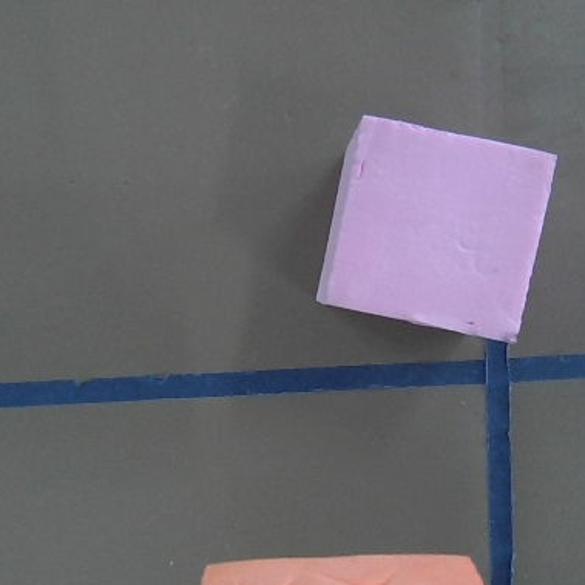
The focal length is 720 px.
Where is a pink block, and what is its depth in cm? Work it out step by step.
Location: (440, 210)
Endpoints: (336, 207), (535, 249)
Apparent size = sqrt((535 - 336)^2 + (249 - 207)^2) = 203 px
Actual size: about 6.3 cm
Depth = focal length * actual size / apparent size = 720 * 6.3 / 203 = 22.3 cm
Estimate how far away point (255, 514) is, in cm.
28.8
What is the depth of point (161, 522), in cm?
28.7
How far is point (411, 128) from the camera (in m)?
0.220
